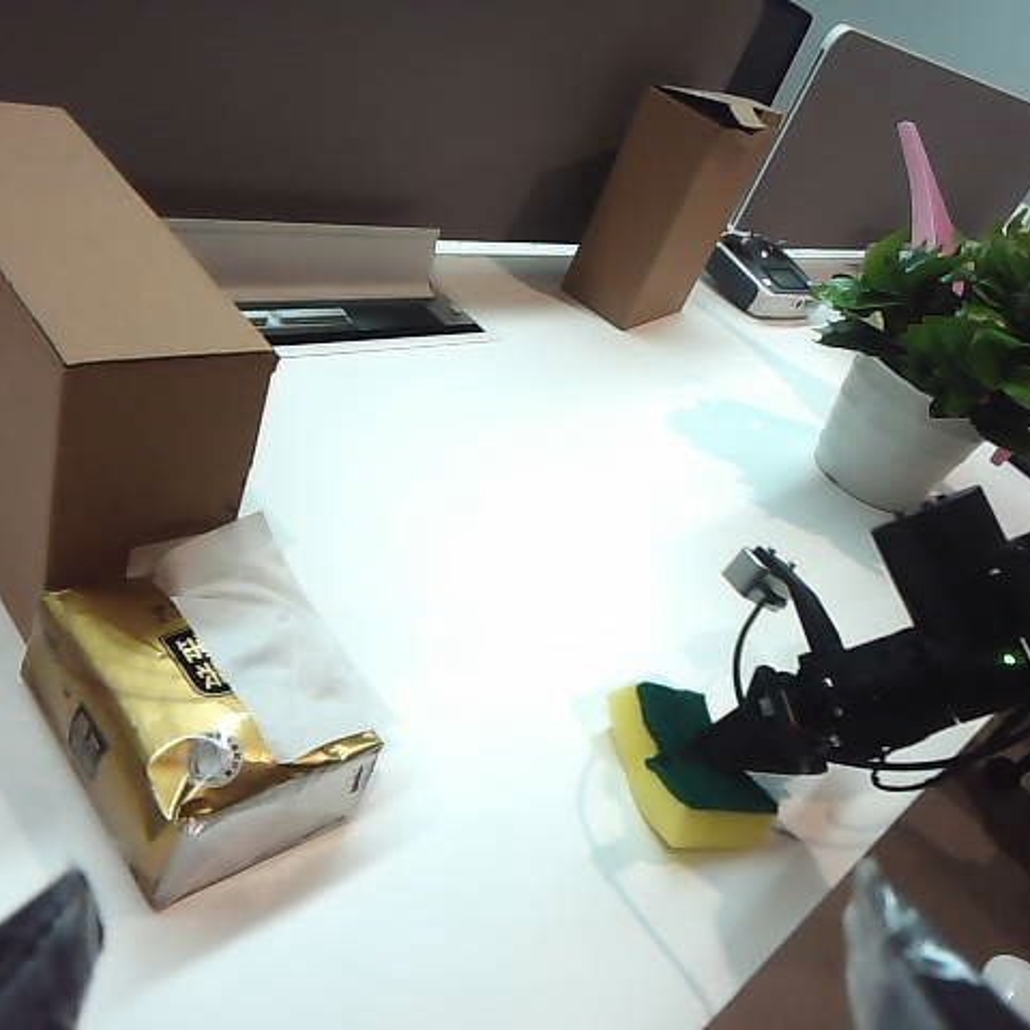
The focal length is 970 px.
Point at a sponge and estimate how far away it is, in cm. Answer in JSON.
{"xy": [698, 805], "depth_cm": 53.0}
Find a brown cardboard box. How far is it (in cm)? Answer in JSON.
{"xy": [71, 376], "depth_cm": 37.6}
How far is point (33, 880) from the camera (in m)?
0.391
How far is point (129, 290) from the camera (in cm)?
42.5
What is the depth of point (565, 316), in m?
1.069
